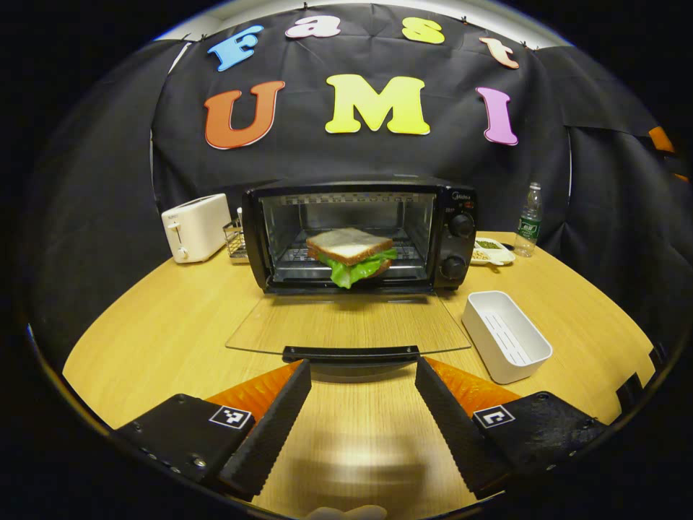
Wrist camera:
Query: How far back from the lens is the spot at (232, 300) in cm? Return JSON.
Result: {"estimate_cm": 36.8}
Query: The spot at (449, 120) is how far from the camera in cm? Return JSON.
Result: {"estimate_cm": 57.3}
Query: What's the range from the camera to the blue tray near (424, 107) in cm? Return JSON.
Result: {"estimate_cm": null}
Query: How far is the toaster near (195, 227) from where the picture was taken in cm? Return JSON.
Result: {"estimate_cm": 46.1}
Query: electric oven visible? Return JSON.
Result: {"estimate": true}
